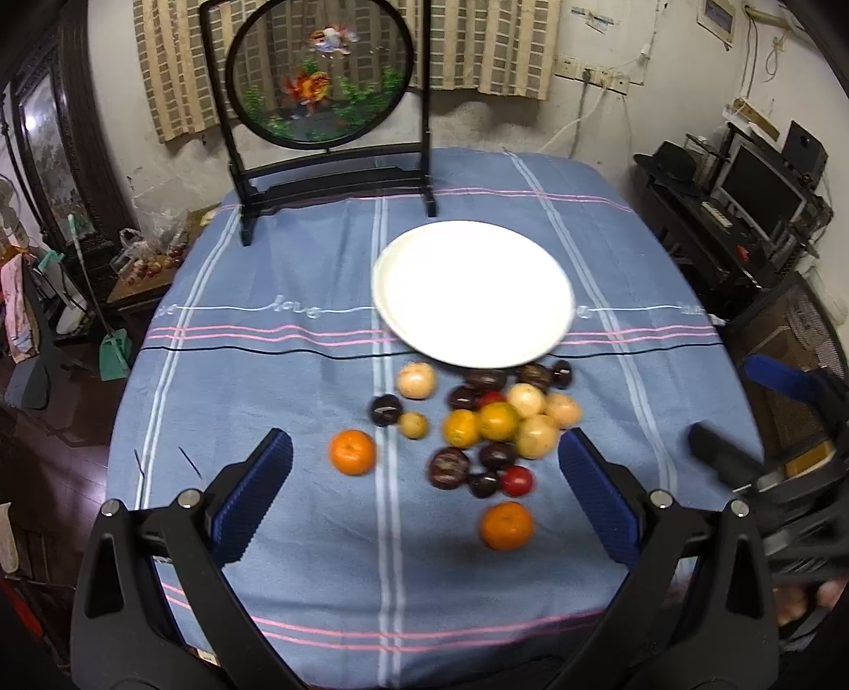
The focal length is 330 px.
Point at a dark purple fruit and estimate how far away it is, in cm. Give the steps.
Location: (384, 411)
Edge pixels: (370, 415), (401, 405)
Size in pixels = √((401 - 370)² + (415 - 405)²) = 33 px
Physical size ≈ 3.3 cm
Depth = focal length · physical size / size in pixels = 330 · 3.3 / 33 = 33.0 cm
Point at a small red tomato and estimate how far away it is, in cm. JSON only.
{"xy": [517, 482], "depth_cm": 27.1}
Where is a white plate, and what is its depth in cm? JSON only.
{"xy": [470, 293], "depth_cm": 42.9}
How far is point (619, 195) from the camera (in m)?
0.622
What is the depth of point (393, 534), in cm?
25.9
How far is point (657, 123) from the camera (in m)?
0.916
